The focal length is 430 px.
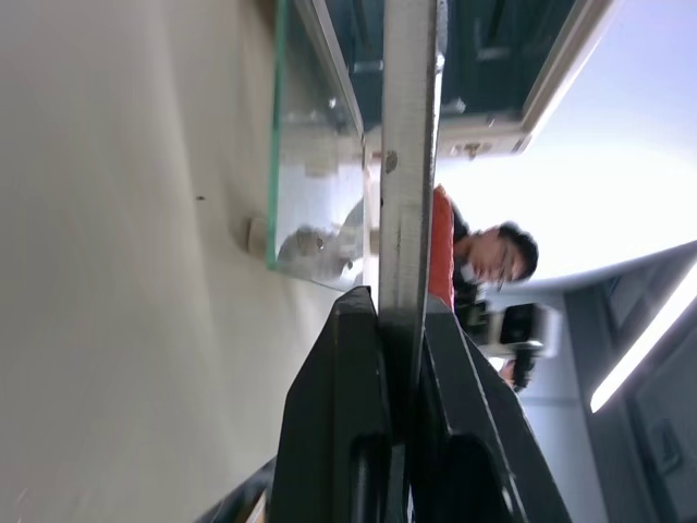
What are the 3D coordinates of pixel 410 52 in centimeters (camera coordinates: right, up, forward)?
(0.9, 3.0, 6.1)

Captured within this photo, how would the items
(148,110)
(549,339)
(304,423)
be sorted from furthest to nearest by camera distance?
(549,339) → (148,110) → (304,423)

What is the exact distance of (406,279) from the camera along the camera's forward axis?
0.065 m

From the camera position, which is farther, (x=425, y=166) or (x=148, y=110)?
(x=148, y=110)

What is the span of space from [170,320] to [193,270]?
0.021 meters

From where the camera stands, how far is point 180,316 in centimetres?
15.2

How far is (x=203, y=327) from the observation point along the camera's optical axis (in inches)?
6.49

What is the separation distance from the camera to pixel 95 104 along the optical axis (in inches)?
4.54

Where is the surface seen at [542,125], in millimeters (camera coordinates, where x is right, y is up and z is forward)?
(180, 128, 395)

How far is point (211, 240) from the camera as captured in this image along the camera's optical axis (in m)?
0.170

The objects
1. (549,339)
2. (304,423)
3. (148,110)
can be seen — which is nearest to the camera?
(304,423)

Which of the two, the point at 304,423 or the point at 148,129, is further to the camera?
the point at 148,129

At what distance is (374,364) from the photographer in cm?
6.5

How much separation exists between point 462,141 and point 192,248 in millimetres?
329

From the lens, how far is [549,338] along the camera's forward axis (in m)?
0.372

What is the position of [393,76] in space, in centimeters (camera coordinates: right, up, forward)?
(0.7, 2.7, 6.3)

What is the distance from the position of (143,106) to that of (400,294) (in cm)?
11.2

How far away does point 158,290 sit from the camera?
0.141m

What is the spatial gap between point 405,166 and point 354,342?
0.029 meters

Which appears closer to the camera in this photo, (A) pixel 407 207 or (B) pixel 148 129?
(A) pixel 407 207

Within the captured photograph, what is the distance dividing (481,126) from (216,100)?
0.979 feet

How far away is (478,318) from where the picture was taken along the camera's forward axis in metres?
0.407
